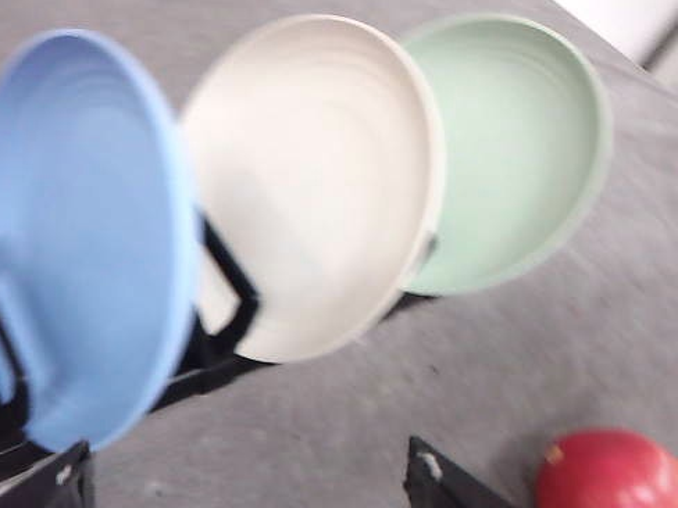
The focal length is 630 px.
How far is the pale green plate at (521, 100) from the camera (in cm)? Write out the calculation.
True span: about 18.5 cm
Edges: (507, 16), (511, 276)
Span in the image = sqrt((511 - 507)^2 + (276 - 16)^2) = 260 px
Depth = focal length * true span / span in the image = 630 * 18.5 / 260 = 44.8 cm
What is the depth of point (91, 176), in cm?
32.9
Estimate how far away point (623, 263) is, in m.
0.597
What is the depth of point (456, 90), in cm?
48.3
